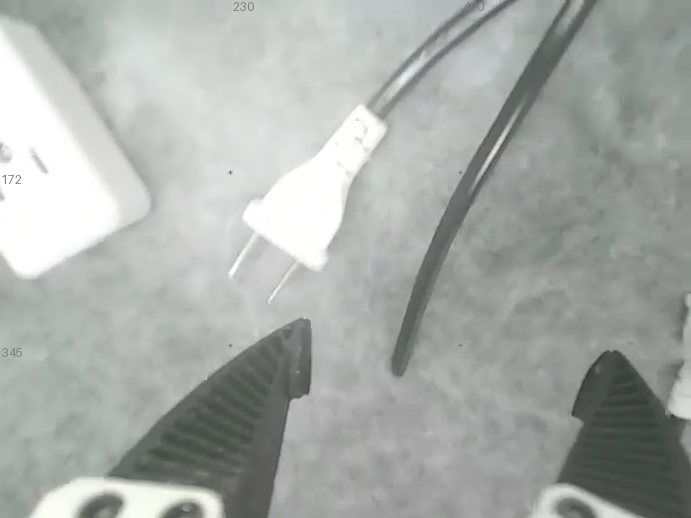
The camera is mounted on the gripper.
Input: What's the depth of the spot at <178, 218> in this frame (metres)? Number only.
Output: 0.133
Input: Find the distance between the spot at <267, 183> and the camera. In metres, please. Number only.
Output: 0.131
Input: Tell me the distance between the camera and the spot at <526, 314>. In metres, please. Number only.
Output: 0.147
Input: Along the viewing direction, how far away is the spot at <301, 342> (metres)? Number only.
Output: 0.117
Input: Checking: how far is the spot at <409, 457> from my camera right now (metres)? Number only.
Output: 0.161
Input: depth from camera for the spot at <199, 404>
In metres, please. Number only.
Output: 0.092
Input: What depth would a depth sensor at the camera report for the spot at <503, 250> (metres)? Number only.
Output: 0.141
